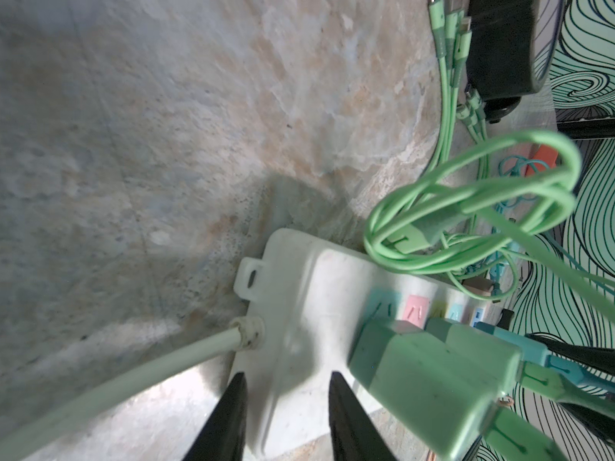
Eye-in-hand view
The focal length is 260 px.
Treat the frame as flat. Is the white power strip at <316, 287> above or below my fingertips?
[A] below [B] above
[B] above
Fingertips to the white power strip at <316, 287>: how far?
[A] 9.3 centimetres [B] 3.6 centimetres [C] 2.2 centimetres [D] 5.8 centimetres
[B] 3.6 centimetres
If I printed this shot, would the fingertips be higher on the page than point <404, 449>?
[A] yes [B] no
[A] yes
